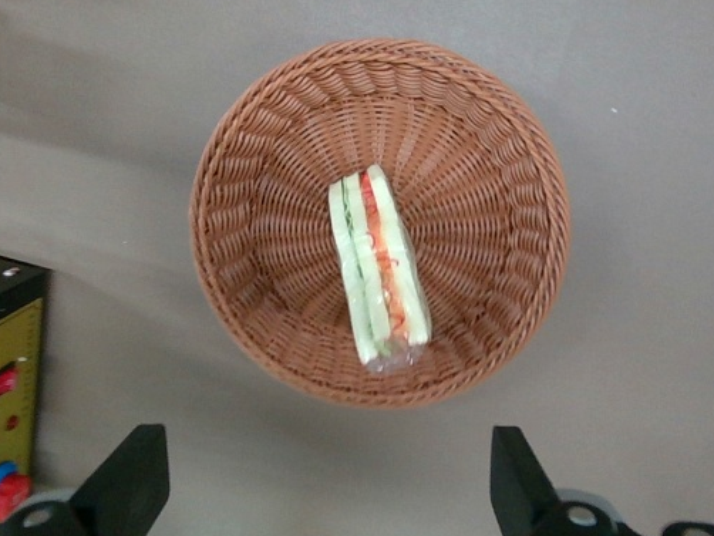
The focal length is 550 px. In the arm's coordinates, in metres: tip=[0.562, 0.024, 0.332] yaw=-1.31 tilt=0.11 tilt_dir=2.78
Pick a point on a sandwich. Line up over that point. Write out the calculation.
Sandwich: pixel (377, 265)
Spot straight below the gripper: (378, 243)
Error right in the picture ~ 0.000 m
Error up in the picture ~ -0.013 m
Picture right, in the arm's axes = (cos(yaw), sin(yaw)) = (cos(-1.31), sin(-1.31)) = (0.258, -0.966)
Picture up, in the arm's axes = (-sin(yaw), cos(yaw)) = (0.966, 0.258)
Move = error right * picture right + error up * picture up = 0.000 * (0.258, -0.966) + (-0.013) * (0.966, 0.258) = (-0.013, -0.003) m
Goal = tip + move = (0.562, 0.024) + (-0.013, -0.003) = (0.549, 0.021) m
Distance to move = sqrt((-0.013)**2 + (-0.003)**2) = 0.013 m
Lined up before the move (within 0.02 m)? 0.013 < 0.02, so yes
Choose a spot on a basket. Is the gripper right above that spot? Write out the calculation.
Basket: pixel (485, 149)
Spot straight below the gripper: (378, 243)
Error right in the picture ~ 0.084 m
Error up in the picture ~ 0.062 m
Picture right, in the arm's axes = (cos(yaw), sin(yaw)) = (cos(-1.31), sin(-1.31)) = (0.258, -0.966)
Picture up, in the arm's axes = (-sin(yaw), cos(yaw)) = (0.966, 0.258)
Move = error right * picture right + error up * picture up = 0.084 * (0.258, -0.966) + 0.062 * (0.966, 0.258) = (0.082, -0.065) m
Goal = tip + move = (0.562, 0.024) + (0.082, -0.065) = (0.644, -0.041) m
Distance to move = sqrt(0.082**2 + (-0.065)**2) = 0.105 m
Lined up (within 0.02 m)? 0.105 >= 0.02, so no
